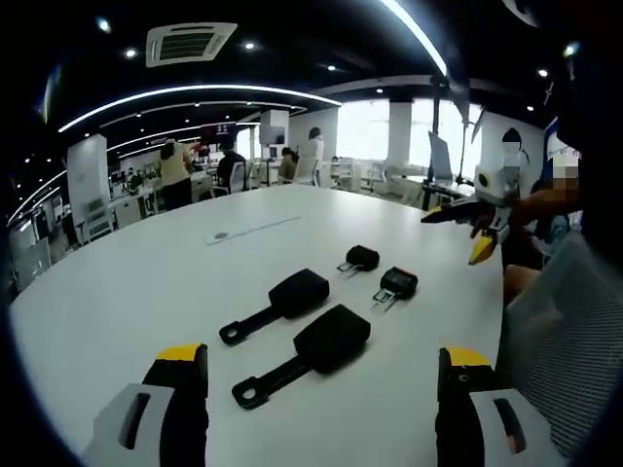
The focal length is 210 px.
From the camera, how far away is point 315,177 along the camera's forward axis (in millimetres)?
3199

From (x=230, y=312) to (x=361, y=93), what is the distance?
4875mm

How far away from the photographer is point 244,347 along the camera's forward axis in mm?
209

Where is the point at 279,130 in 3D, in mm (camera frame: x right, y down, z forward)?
(-814, -2355, 3530)

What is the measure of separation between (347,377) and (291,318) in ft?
0.356

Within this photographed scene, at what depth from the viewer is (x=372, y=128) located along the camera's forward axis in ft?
12.201

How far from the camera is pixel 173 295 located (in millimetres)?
279

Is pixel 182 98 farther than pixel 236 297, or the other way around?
pixel 182 98

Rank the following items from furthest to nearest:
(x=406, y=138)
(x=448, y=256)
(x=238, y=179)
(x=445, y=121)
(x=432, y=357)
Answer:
(x=406, y=138), (x=445, y=121), (x=238, y=179), (x=448, y=256), (x=432, y=357)

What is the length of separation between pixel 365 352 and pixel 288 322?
0.340 feet

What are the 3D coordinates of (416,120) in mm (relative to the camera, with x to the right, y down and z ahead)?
(1812, -2465, 3036)

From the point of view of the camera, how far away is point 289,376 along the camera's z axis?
17.8 centimetres

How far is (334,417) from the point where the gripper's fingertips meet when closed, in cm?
9.7

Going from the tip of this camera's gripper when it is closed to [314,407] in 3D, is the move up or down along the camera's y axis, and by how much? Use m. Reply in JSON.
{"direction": "down", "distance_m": 0.088}

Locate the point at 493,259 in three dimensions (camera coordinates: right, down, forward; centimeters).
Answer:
(44.7, 2.5, 39.5)

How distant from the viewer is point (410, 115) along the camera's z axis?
3059 millimetres

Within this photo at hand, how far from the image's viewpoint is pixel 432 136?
2.311ft

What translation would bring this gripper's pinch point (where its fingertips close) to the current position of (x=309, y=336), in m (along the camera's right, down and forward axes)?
(-0.016, 0.032, 0.085)

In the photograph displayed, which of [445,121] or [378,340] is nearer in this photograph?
[378,340]

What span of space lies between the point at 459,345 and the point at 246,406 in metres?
0.255

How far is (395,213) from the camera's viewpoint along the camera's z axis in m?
0.689

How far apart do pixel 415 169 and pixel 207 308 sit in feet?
12.943

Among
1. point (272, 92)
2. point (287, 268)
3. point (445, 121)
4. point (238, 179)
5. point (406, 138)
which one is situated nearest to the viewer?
point (287, 268)

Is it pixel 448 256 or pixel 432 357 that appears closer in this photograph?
pixel 432 357

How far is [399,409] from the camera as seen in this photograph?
0.463 feet

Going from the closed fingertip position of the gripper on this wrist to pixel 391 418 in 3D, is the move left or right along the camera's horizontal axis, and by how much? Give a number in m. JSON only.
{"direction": "right", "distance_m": 0.062}

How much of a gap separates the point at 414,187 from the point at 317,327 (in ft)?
7.008
